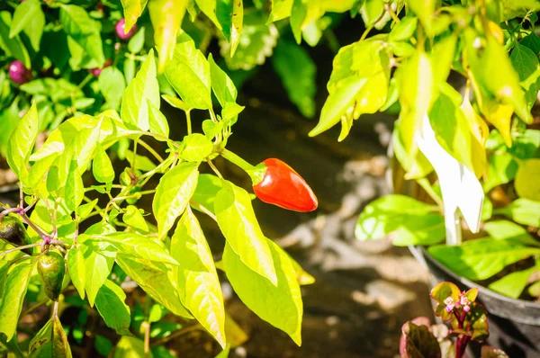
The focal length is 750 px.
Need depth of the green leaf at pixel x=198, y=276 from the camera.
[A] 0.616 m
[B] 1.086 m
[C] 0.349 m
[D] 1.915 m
C
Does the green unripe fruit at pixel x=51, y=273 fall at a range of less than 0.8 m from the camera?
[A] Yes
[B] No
A
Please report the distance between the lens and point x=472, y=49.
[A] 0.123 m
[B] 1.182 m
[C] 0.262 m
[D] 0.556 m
C
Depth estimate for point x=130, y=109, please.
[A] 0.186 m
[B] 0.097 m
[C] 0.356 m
C
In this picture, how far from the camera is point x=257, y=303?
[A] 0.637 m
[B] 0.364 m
B
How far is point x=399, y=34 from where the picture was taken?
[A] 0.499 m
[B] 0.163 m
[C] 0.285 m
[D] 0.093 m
C
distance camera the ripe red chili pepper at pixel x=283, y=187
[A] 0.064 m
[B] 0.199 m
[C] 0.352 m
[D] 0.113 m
C
